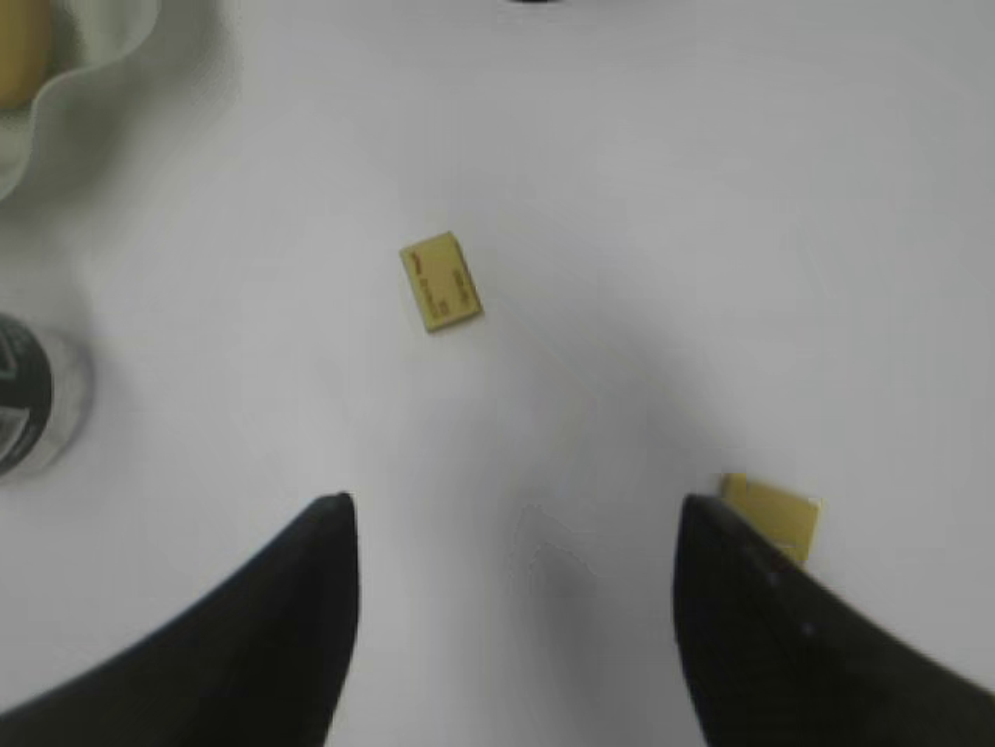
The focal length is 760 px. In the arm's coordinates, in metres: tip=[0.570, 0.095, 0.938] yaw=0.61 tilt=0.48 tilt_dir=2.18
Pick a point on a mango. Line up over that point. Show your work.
Mango: at (19, 53)
Where the gripper would land: (504, 483)
Gap right in the image ≈ -0.176 m
Gap up in the image ≈ 0.152 m
Image right, in the arm's axes = (cos(yaw), sin(yaw)) = (cos(0.61), sin(0.61)) = (0.820, 0.573)
Image up, in the arm's axes = (-sin(yaw), cos(yaw)) = (-0.573, 0.820)
Move = gap right * image right + gap up * image up = -0.176 * (0.820, 0.573) + 0.152 * (-0.573, 0.820) = (-0.231, 0.024) m
New position = tip + move = (0.570, 0.095) + (-0.231, 0.024) = (0.339, 0.119) m
Distance to move = sqrt((-0.231)^2 + 0.024^2) = 0.232 m
Lined up before moving (within 0.02 m)? 0.232 >= 0.02, so no
